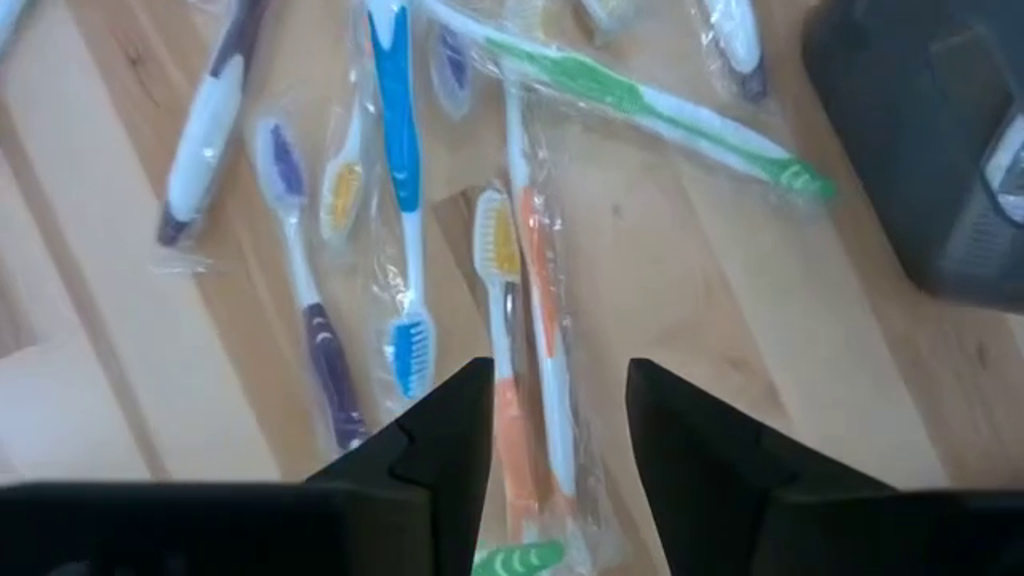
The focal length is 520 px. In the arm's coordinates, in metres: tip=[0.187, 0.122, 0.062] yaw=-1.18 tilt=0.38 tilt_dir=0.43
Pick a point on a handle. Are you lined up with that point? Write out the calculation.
Handle: pixel (322, 336)
Where the gripper would land: (544, 346)
Error right in the image ≈ -0.078 m
Error up in the image ≈ 0.002 m
Image right, in the arm's axes = (cos(yaw), sin(yaw)) = (cos(-1.18), sin(-1.18)) = (0.381, -0.925)
Image up, in the arm's axes = (-sin(yaw), cos(yaw)) = (0.925, 0.381)
Move = error right × image right + error up × image up = -0.078 × (0.381, -0.925) + 0.002 × (0.925, 0.381) = (-0.028, 0.073) m
New position = tip + move = (0.187, 0.122) + (-0.028, 0.073) = (0.159, 0.195) m
Length of the move = √((-0.028)² + 0.073²) = 0.078 m
Lined up (within 0.02 m)? 0.078 ≥ 0.02, so no
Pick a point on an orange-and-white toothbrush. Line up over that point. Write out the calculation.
Orange-and-white toothbrush: pixel (496, 245)
Where the gripper would land: (544, 346)
Error right in the image ≈ -0.017 m
Error up in the image ≈ 0.035 m
Image right, in the arm's axes = (cos(yaw), sin(yaw)) = (cos(-1.18), sin(-1.18)) = (0.381, -0.925)
Image up, in the arm's axes = (-sin(yaw), cos(yaw)) = (0.925, 0.381)
Move = error right × image right + error up × image up = -0.017 × (0.381, -0.925) + 0.035 × (0.925, 0.381) = (0.026, 0.029) m
New position = tip + move = (0.187, 0.122) + (0.026, 0.029) = (0.213, 0.151) m
Length of the move = √(0.026² + 0.029²) = 0.039 m
Lined up before moving (within 0.02 m)? 0.039 ≥ 0.02, so no
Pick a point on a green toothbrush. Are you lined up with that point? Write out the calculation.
Green toothbrush: pixel (669, 117)
Where the gripper would land: (544, 346)
Error right in the image ≈ 0.042 m
Error up in the image ≈ 0.078 m
Image right, in the arm's axes = (cos(yaw), sin(yaw)) = (cos(-1.18), sin(-1.18)) = (0.381, -0.925)
Image up, in the arm's axes = (-sin(yaw), cos(yaw)) = (0.925, 0.381)
Move = error right × image right + error up × image up = 0.042 × (0.381, -0.925) + 0.078 × (0.925, 0.381) = (0.088, -0.009) m
New position = tip + move = (0.187, 0.122) + (0.088, -0.009) = (0.275, 0.113) m
Length of the move = √(0.088² + (-0.009)²) = 0.088 m
Lined up (within 0.02 m)? 0.088 ≥ 0.02, so no
